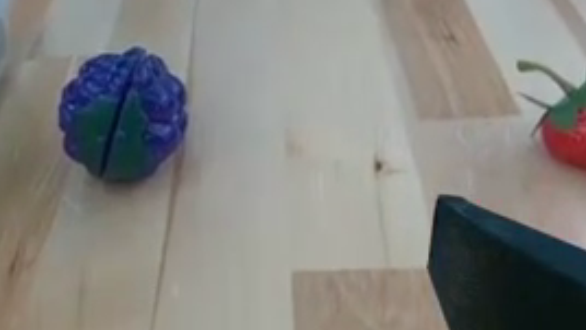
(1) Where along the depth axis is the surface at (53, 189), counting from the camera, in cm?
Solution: 27.4 cm
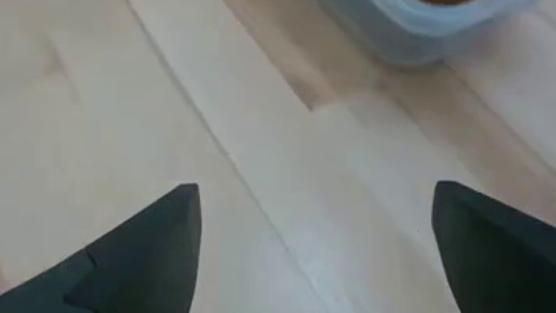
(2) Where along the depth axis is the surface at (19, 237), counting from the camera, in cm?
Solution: 18.9 cm
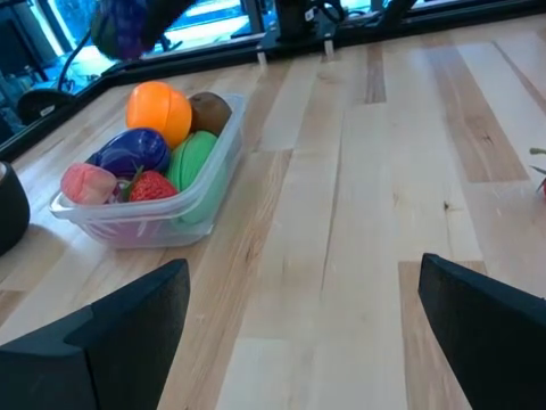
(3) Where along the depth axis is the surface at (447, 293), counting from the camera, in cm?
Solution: 9.1 cm
